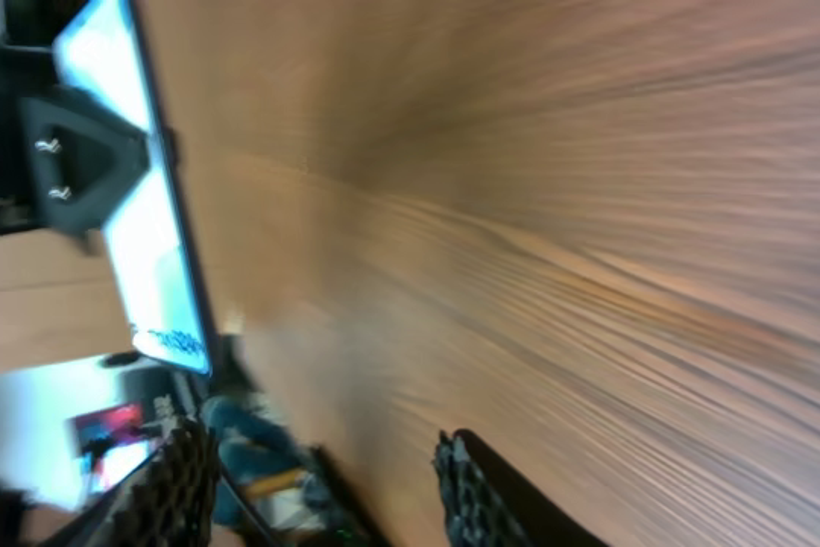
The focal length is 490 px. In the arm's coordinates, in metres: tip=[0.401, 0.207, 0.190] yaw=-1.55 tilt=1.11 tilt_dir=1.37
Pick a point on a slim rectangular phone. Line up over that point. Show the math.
Slim rectangular phone: at (97, 46)
Spot straight below the gripper: (811, 313)
Gap right in the image ≈ -0.147 m
Gap up in the image ≈ 0.095 m
Image right, in the arm's axes = (cos(yaw), sin(yaw)) = (cos(-1.55), sin(-1.55)) = (0.021, -1.000)
Image up, in the arm's axes = (-sin(yaw), cos(yaw)) = (1.000, 0.021)
Move = gap right × image right + gap up × image up = -0.147 × (0.021, -1.000) + 0.095 × (1.000, 0.021) = (0.092, 0.149) m
New position = tip + move = (0.401, 0.207) + (0.092, 0.149) = (0.493, 0.356) m
Distance to move = √(0.092² + 0.149²) = 0.175 m
Lined up already (within 0.02 m)? 0.175 ≥ 0.02, so no
